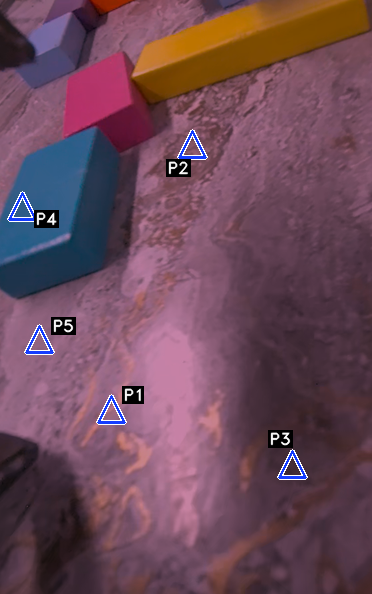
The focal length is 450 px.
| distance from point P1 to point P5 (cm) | 3.6 |
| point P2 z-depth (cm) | 15.8 |
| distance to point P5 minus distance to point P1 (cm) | 2.5 |
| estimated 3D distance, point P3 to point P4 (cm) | 11.1 |
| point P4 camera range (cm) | 14.9 |
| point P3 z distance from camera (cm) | 8.2 |
